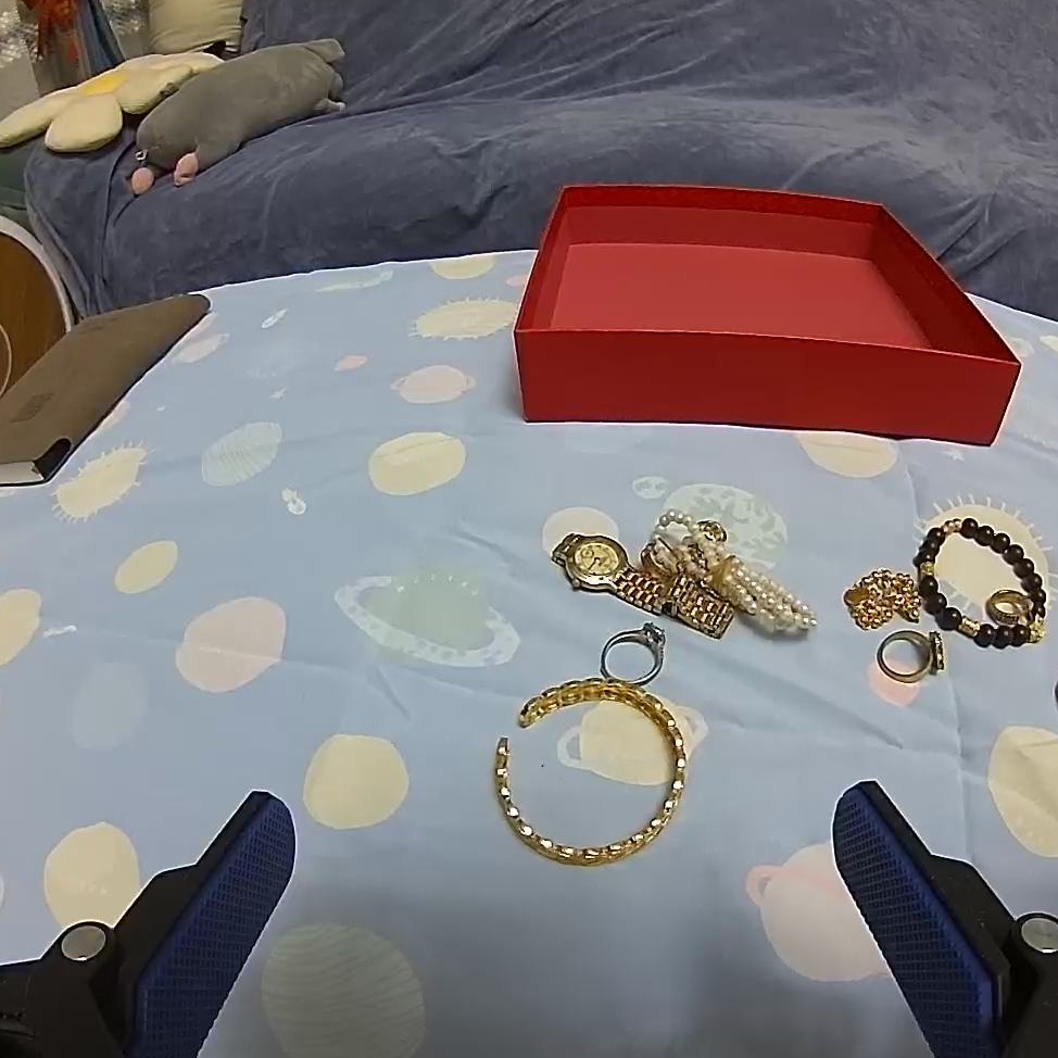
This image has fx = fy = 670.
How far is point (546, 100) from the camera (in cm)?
88.8
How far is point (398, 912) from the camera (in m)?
0.172
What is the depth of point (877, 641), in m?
0.222
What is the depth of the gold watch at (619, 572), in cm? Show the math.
True size: about 6.9 cm
Endpoints: (554, 550), (733, 611)
Apparent size = sqrt((733 - 554)^2 + (611 - 550)^2) = 189 px
Distance from the camera = focal length * true size / apparent size = 670 * 6.9 / 189 = 24.5 cm
